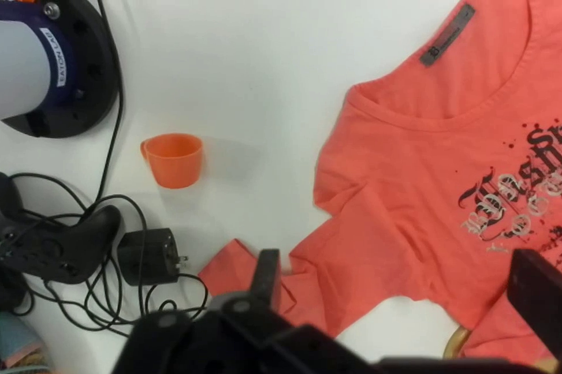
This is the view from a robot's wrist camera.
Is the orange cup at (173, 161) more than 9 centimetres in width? nope
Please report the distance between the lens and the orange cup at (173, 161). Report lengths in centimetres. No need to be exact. Roughly 41 centimetres.
